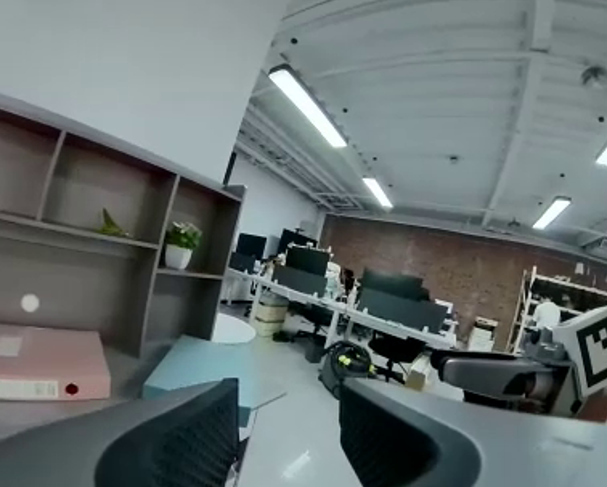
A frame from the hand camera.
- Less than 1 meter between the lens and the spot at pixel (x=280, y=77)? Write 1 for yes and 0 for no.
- 0
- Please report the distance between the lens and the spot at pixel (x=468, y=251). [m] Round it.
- around 4.5 meters
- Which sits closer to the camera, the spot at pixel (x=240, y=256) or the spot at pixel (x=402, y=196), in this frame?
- the spot at pixel (x=240, y=256)
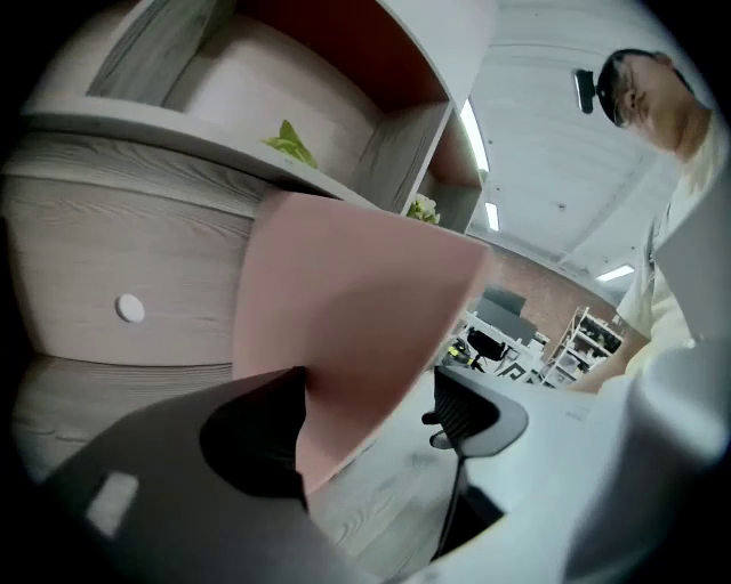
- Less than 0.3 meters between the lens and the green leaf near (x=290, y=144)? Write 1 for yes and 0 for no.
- 1
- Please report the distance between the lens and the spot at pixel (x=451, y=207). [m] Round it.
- around 0.4 meters
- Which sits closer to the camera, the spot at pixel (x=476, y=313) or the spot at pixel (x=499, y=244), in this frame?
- the spot at pixel (x=476, y=313)
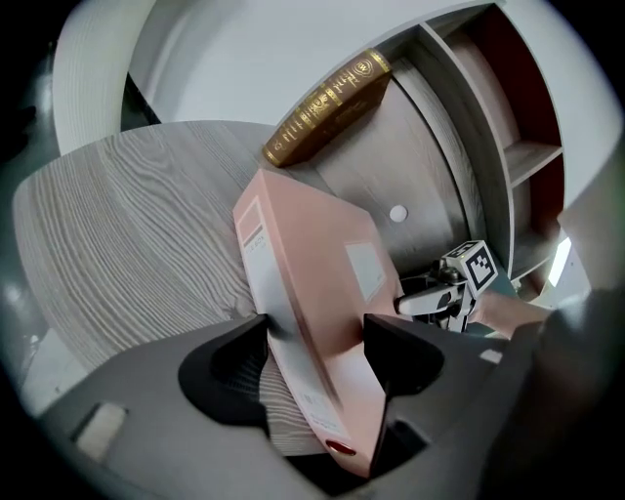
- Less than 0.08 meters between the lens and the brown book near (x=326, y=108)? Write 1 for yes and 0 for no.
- 0
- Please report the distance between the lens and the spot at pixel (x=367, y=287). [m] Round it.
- around 0.1 meters
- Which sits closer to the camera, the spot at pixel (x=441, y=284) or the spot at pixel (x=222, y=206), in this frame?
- the spot at pixel (x=222, y=206)
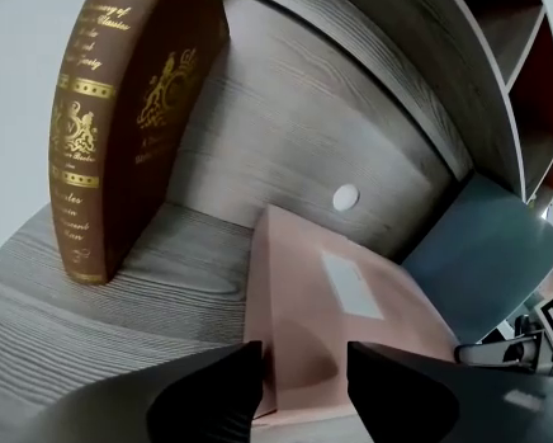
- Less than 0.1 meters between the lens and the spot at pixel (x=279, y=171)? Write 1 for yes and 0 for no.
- 0
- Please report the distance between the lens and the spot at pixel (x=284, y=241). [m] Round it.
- around 0.2 meters
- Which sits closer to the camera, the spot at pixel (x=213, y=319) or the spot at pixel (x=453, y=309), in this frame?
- the spot at pixel (x=213, y=319)
